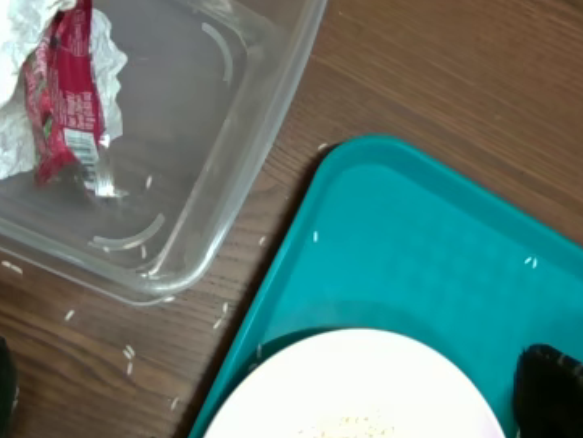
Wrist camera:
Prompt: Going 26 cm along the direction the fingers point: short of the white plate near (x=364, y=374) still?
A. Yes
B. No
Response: B.

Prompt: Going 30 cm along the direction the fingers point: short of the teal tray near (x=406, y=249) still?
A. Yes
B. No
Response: B.

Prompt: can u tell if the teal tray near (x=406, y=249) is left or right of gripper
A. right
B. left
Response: A.

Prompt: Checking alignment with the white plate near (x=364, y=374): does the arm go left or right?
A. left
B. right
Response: B.

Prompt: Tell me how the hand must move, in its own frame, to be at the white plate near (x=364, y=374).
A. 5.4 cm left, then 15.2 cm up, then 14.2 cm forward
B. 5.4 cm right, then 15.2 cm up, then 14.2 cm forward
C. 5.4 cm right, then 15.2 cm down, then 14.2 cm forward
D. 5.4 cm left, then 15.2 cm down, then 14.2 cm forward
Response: C.

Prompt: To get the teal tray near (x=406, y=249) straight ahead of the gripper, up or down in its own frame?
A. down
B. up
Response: A.

